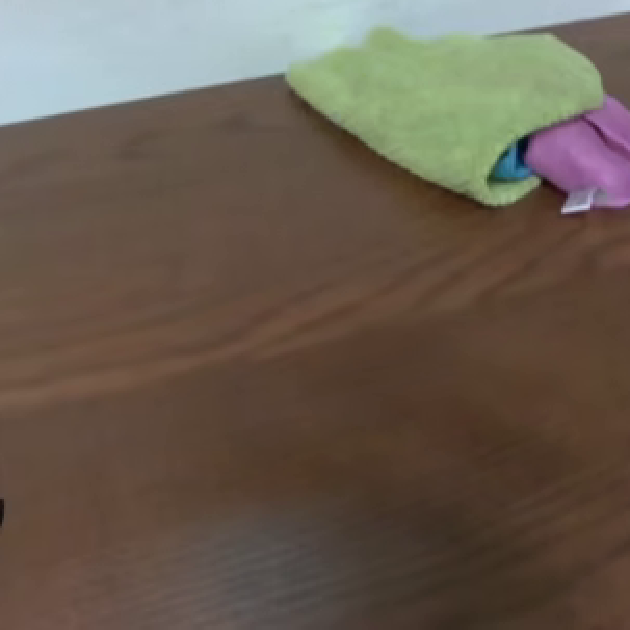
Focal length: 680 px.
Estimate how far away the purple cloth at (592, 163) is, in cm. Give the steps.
True size ≈ 6.9 cm
Endpoints: (571, 121), (614, 207)
Size in the image = sqrt((614 - 571)^2 + (207 - 121)^2) = 96 px
Distance = focal length * true size / size in the image = 680 * 6.9 / 96 = 48.9 cm
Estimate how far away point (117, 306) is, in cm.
42.0
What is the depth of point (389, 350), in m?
0.379
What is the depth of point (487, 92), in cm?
48.4
